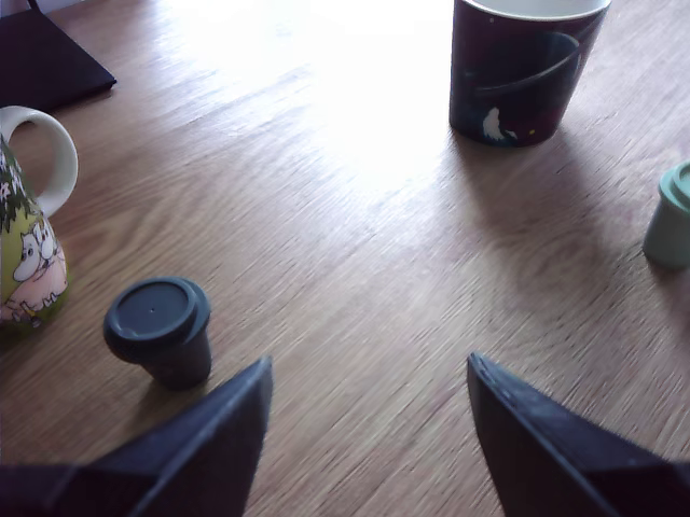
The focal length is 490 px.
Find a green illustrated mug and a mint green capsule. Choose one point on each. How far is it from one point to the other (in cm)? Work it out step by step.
Green illustrated mug: at (27, 252), depth ≈ 19.9 cm
Mint green capsule: at (671, 215), depth ≈ 21.5 cm
Gap in the image plane ≈ 27.1 cm
Depth gap = 21.5 − 19.9 = 1.6 cm
Straight-line distance = √(gap in the image plane² + depth gap²) = √(27.1² + 1.6²) = 27.1 cm
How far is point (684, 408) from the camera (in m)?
0.186
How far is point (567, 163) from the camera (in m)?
0.288
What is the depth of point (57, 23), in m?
0.451
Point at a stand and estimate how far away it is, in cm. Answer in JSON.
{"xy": [44, 64], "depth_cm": 38.1}
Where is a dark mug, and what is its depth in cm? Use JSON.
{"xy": [523, 64], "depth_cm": 25.5}
